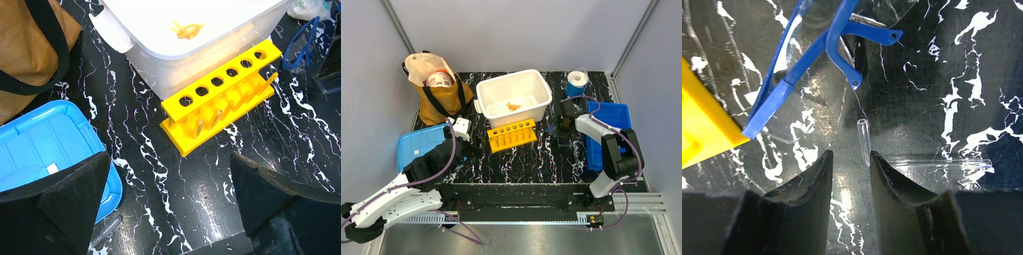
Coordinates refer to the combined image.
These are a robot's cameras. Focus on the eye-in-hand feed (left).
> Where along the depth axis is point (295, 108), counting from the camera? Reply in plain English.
Relative to the camera, point (295, 108) sits at a depth of 42.3 centimetres.
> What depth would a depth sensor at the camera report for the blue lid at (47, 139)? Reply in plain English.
The blue lid at (47, 139) appears at a camera distance of 37.9 centimetres.
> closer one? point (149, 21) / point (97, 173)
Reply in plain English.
Looking at point (149, 21) and point (97, 173), the camera sits closer to point (97, 173).
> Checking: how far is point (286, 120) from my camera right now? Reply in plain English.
From where the picture was taken, point (286, 120) is about 41.3 centimetres away.
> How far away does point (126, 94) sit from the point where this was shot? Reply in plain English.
The estimated depth of point (126, 94) from the camera is 42.5 centimetres.
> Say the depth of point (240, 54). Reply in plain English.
The distance between the lens and point (240, 54) is 39.7 centimetres.
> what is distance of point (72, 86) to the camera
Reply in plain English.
Point (72, 86) is at a depth of 42.9 centimetres.
